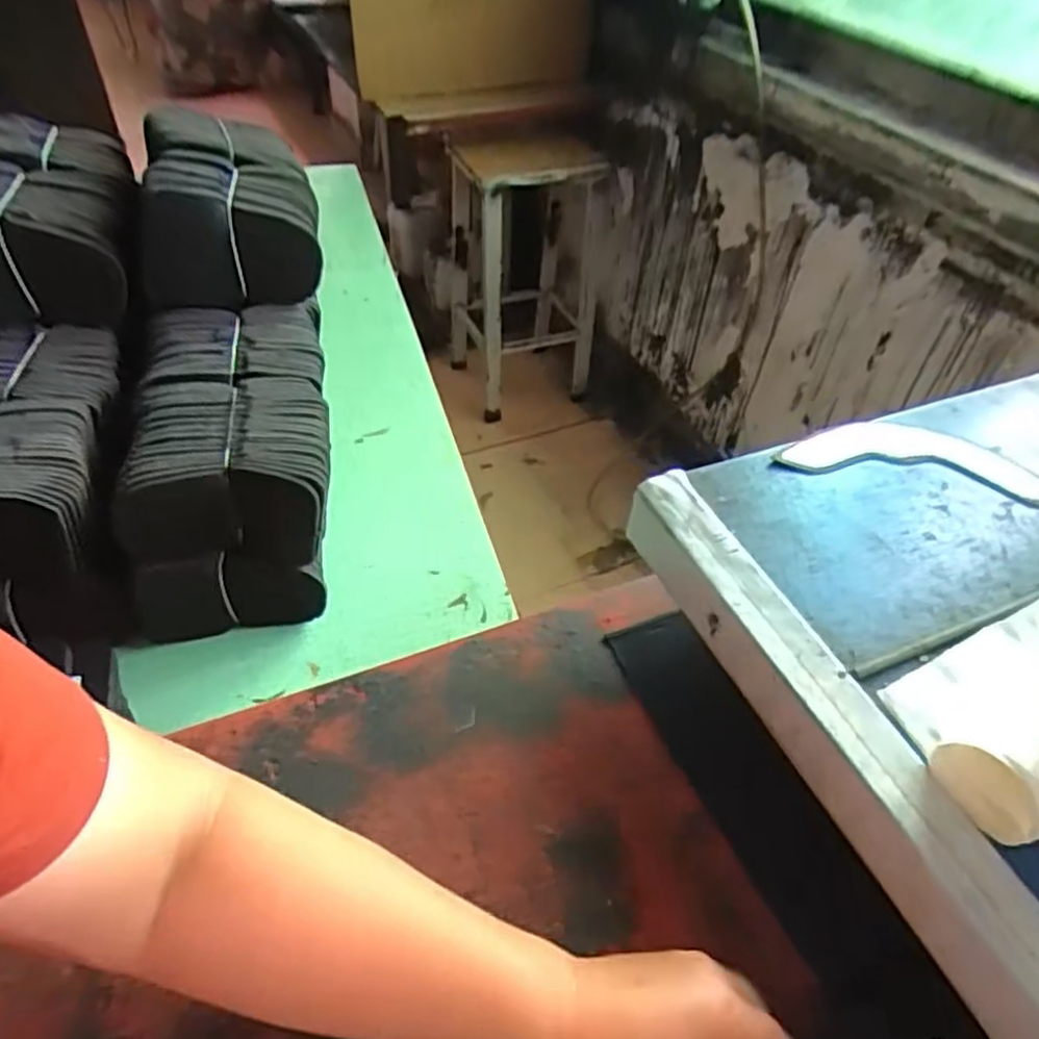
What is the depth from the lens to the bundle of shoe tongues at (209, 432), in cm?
62.7
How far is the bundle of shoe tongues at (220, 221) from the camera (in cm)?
71.8
